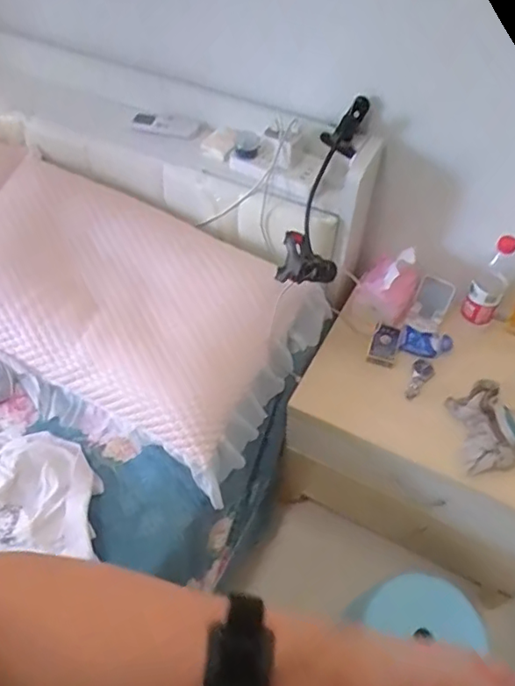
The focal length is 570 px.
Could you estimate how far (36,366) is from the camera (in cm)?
110.2

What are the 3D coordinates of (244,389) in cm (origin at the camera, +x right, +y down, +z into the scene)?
(-2.4, 8.4, 101.8)

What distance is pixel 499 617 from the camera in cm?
139.9

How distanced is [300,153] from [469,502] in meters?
0.709

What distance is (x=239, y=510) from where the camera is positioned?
1164 mm

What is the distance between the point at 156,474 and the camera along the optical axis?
956mm

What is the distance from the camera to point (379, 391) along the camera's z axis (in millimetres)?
1132

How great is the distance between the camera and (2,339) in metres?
1.136

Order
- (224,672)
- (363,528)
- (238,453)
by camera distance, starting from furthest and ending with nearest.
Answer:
1. (363,528)
2. (238,453)
3. (224,672)

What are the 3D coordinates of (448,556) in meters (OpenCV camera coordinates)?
(0.415, 0.464, 1.228)

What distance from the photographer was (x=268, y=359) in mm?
1054

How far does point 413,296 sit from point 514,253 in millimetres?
211

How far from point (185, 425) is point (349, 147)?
1.873 feet

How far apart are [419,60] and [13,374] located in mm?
938

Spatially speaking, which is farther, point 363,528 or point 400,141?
point 363,528

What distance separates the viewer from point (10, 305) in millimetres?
1114

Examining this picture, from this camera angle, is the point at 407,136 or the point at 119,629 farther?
the point at 407,136

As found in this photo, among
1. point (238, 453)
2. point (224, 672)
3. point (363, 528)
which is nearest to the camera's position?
point (224, 672)

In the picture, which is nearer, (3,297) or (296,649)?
(296,649)

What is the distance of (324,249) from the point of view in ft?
3.686

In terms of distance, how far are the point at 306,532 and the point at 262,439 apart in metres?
0.407

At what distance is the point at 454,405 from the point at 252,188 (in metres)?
0.562

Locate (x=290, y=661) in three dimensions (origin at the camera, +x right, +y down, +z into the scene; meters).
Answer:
(0.019, 0.178, 0.317)
